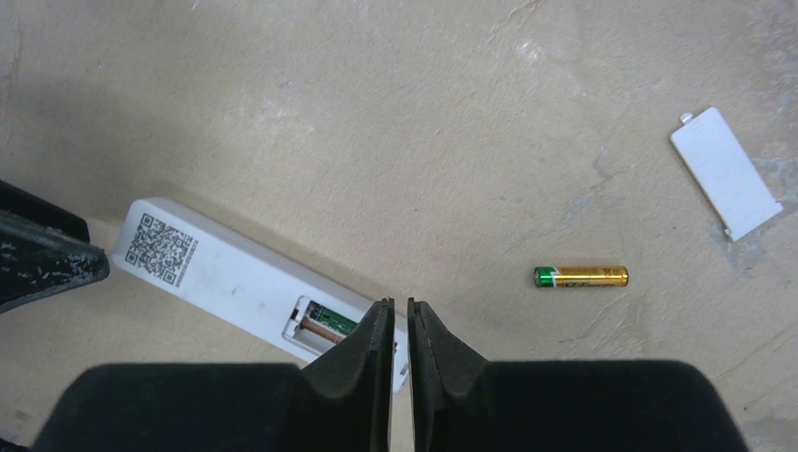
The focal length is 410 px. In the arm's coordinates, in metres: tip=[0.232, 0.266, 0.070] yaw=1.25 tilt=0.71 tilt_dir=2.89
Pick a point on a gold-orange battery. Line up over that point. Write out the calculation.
Gold-orange battery: pixel (552, 277)
Spot straight below the gripper: (408, 272)
Error right in the picture ≈ 0.068 m
Error up in the picture ≈ 0.001 m
Picture right, in the arm's axes = (cos(yaw), sin(yaw)) = (cos(1.25), sin(1.25)) = (0.315, 0.949)
Picture up, in the arm's axes = (-sin(yaw), cos(yaw)) = (-0.949, 0.315)
Move = error right × picture right + error up × picture up = 0.068 × (0.315, 0.949) + 0.001 × (-0.949, 0.315) = (0.020, 0.065) m
Target = tip + move = (0.232, 0.266) + (0.020, 0.065) = (0.252, 0.331) m
Distance to move = √(0.020² + 0.065²) = 0.068 m
Lined up before the move (within 0.02 m)? 0.068 ≥ 0.02, so no
